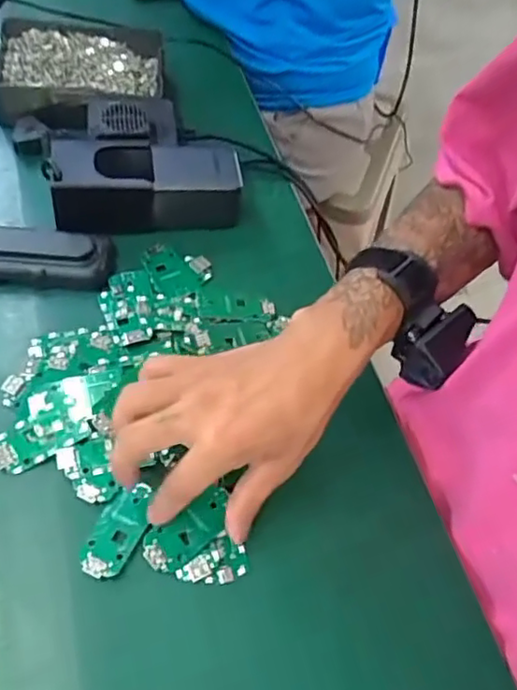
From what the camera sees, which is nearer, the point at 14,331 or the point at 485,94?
the point at 485,94

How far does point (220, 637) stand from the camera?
398 millimetres

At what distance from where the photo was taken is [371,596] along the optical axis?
412mm

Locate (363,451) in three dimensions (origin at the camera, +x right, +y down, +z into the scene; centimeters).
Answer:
(7.6, 7.8, 44.7)

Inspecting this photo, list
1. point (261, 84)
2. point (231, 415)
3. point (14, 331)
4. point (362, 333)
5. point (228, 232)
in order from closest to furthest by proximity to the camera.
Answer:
point (231, 415), point (362, 333), point (14, 331), point (228, 232), point (261, 84)

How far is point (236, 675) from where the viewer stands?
1.272 ft

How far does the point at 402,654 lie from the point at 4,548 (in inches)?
10.22

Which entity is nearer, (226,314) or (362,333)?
(362,333)

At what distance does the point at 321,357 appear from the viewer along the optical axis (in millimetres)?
363

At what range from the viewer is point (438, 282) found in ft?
1.366

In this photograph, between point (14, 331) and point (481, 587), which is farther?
point (14, 331)

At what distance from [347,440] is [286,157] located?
0.478 meters

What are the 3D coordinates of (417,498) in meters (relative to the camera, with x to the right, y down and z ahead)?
(0.114, 0.111, 0.440)

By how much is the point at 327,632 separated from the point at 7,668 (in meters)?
0.197

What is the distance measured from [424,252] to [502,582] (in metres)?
0.212

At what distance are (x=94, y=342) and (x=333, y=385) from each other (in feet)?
0.624

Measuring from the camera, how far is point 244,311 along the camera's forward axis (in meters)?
0.490

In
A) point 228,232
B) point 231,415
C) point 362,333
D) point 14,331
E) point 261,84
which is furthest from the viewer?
point 261,84

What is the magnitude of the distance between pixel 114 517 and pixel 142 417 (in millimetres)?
82

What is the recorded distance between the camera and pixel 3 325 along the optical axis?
0.468 metres

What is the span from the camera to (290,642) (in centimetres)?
40.0

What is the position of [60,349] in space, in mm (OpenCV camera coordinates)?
(-149, 3, 459)

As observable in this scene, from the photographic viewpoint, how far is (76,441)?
1.355ft
